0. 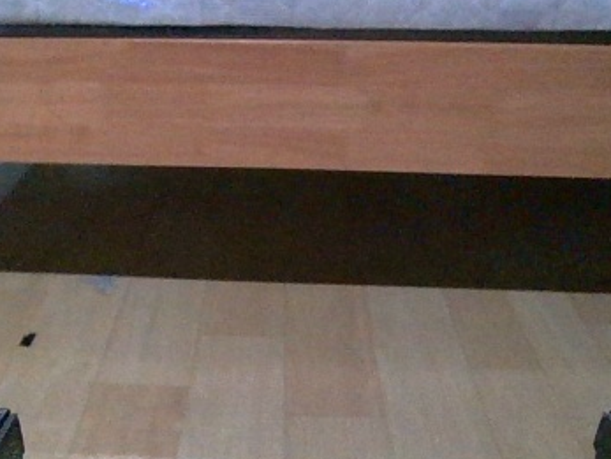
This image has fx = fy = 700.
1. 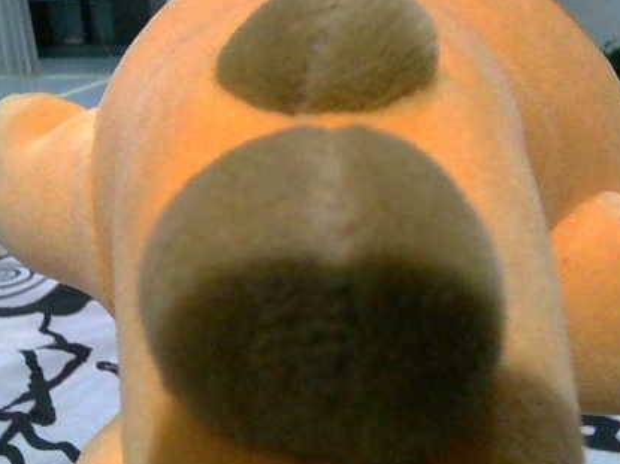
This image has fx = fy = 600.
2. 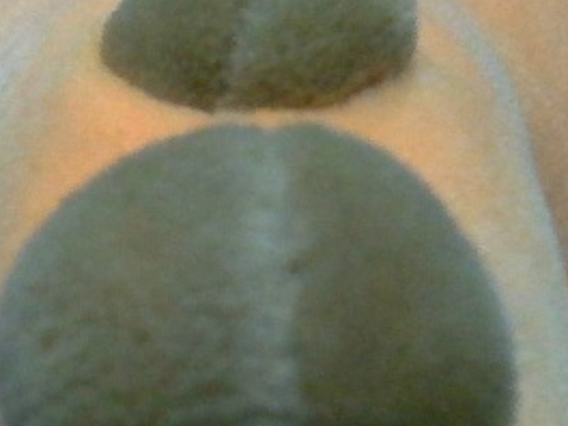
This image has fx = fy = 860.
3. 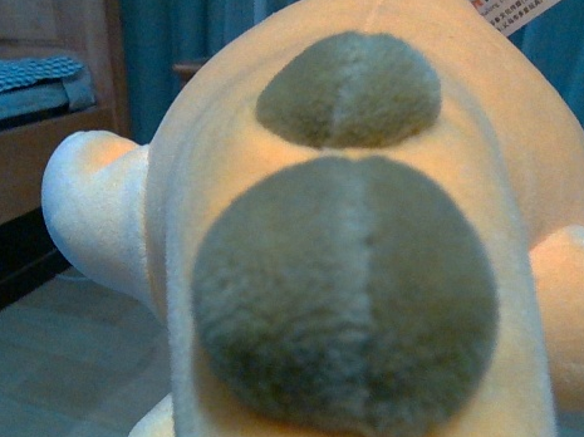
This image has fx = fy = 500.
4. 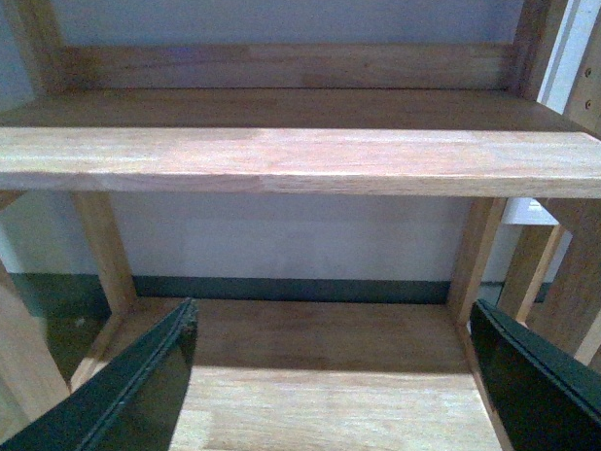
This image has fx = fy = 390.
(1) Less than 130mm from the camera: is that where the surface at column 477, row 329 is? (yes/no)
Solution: Yes
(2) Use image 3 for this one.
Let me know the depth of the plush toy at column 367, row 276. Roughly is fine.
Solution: 69mm
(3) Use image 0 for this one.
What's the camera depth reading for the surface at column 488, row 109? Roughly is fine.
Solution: 927mm
